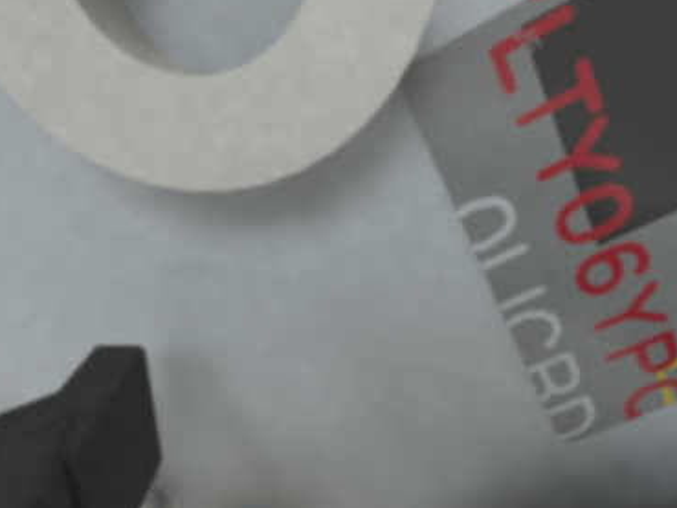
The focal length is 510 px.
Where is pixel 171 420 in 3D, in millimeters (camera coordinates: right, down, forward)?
(-37, 37, 110)

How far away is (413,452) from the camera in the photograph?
0.113 meters

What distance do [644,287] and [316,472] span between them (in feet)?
0.258

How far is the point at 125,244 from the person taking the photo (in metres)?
0.096

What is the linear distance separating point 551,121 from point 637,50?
1.6 cm

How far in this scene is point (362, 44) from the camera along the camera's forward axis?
0.222ft

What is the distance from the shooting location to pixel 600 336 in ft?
0.336

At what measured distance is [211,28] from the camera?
84mm

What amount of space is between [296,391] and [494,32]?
76 millimetres

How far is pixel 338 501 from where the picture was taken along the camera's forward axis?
0.386 ft

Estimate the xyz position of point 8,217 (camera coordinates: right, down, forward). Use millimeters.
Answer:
(-61, -7, 94)

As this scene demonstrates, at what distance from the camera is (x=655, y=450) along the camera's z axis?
11.3 cm

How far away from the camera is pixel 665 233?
9.5cm

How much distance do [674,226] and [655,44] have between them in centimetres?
3.2

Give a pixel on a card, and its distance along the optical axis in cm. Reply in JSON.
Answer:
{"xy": [624, 176], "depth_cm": 9.2}
